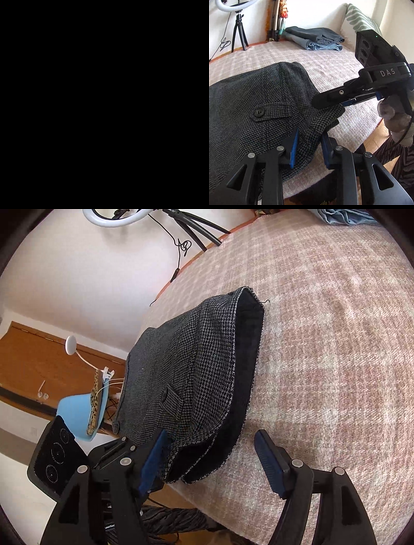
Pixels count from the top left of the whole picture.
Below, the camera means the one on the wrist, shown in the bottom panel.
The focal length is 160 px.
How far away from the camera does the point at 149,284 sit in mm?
615

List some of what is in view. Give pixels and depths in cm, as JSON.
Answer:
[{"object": "hem", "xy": [246, 353], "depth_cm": 17.2}]

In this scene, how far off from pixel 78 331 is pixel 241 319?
5.888 feet

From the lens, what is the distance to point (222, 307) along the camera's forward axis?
154mm

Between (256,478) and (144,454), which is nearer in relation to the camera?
(144,454)

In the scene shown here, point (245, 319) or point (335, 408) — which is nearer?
point (335, 408)

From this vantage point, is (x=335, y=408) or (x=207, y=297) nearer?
(x=335, y=408)

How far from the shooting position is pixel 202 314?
0.575 ft

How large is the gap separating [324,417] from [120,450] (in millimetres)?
192

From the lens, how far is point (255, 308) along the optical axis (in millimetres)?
178

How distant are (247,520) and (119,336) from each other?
1.547 m

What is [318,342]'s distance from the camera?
0.128m

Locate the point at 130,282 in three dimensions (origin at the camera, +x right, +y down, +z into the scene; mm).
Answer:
(-392, -524, 598)

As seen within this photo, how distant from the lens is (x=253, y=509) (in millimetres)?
130

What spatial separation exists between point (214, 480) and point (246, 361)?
0.151m

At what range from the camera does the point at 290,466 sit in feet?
0.229

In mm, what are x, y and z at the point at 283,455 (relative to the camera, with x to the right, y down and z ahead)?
(43, 39, 80)

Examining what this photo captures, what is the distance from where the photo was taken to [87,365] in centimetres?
123.8
